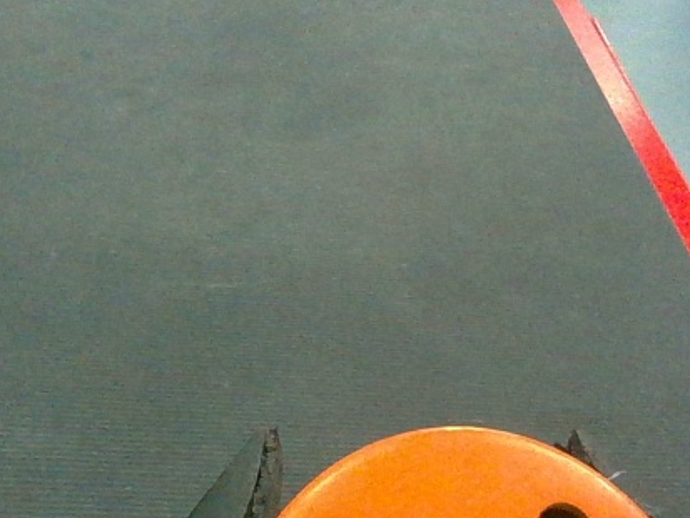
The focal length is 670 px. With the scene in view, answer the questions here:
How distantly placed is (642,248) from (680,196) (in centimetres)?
8.2

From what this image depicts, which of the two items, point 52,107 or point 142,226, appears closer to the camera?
point 142,226

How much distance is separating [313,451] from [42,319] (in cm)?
14.4

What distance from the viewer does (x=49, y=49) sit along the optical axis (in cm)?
51.4

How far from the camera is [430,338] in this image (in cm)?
32.8

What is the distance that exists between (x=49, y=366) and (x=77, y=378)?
0.049 feet

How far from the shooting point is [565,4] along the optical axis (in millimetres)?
685

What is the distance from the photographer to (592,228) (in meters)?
0.410

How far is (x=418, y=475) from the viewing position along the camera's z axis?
67 millimetres

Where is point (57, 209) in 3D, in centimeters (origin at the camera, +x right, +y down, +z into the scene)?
(-15.9, -2.7, 37.4)

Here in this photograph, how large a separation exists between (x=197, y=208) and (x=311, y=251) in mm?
73

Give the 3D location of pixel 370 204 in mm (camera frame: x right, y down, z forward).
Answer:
(15, -32, 404)

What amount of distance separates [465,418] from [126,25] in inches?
17.00

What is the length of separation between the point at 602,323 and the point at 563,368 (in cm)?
4.4

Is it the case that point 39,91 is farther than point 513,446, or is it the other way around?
point 39,91

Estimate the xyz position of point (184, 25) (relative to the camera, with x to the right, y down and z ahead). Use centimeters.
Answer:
(-13.2, -19.0, 56.3)

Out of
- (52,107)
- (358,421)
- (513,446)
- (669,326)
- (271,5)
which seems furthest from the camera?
(271,5)

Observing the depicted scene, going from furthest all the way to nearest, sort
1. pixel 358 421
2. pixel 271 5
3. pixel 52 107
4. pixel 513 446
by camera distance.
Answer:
pixel 271 5, pixel 52 107, pixel 358 421, pixel 513 446

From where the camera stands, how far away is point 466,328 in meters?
0.335

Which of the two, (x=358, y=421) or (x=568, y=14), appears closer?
(x=358, y=421)

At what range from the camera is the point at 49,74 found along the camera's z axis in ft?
1.595

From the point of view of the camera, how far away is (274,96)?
49.2 cm

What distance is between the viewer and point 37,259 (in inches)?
13.49
